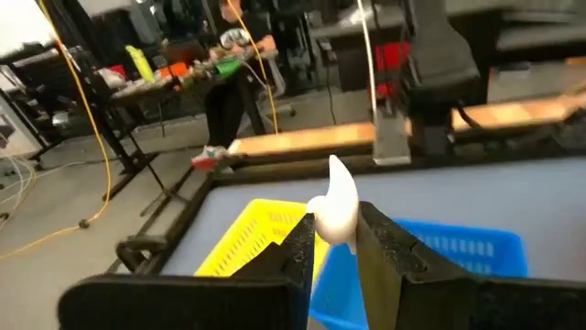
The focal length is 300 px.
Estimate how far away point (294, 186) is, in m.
0.471
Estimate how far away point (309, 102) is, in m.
3.201
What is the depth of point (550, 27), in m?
0.577
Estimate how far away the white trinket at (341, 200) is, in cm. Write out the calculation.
Physical span: about 1.7 cm
Edges: (314, 197), (358, 202)
Apparent span = sqrt((358 - 314)^2 + (202 - 197)^2) = 44 px
Depth = focal length * physical span / apparent span = 300 * 1.7 / 44 = 11.6 cm
